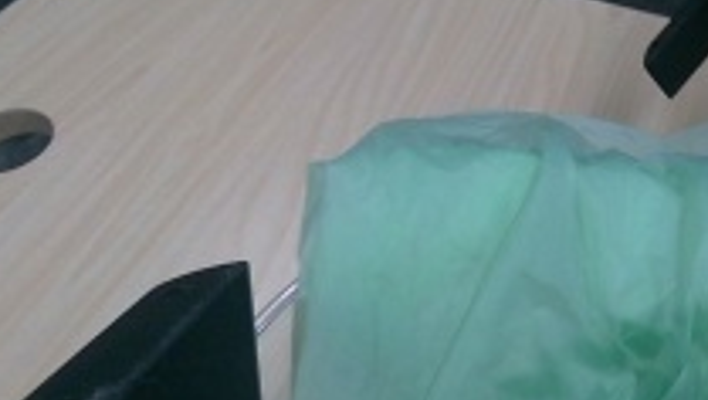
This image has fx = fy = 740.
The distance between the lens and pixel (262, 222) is 14.8 inches.
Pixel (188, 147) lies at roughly 16.4 inches from the camera.
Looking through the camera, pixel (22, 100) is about 18.0 inches away.
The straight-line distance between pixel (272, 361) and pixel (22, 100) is 9.3 inches.
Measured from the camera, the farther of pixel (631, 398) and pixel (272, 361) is pixel (272, 361).
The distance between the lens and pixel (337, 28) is 18.7 inches.
